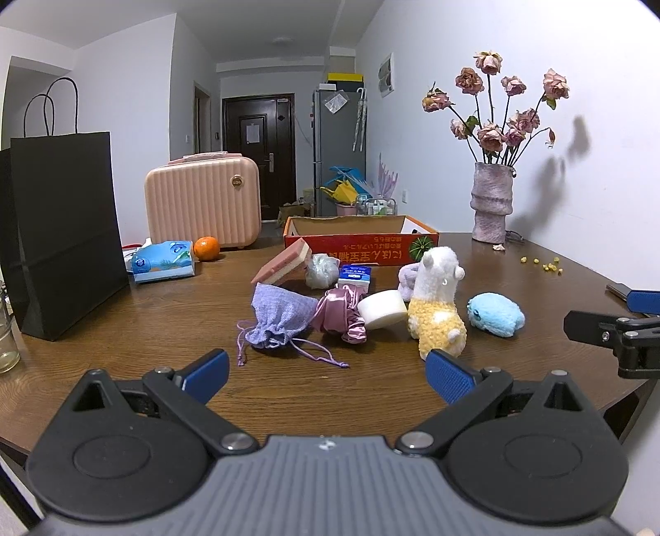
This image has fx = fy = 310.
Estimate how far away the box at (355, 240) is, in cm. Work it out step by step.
Physical span ≈ 32.6 cm
Edges: (284, 240), (438, 240)
Span in pixels = 438 − 284 = 154 px
Distance = focal length × physical span ÷ span in pixels = 310 × 32.6 ÷ 154 = 65.6 cm
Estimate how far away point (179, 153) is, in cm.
277.4
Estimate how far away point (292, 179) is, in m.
4.907
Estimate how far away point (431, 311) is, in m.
0.340
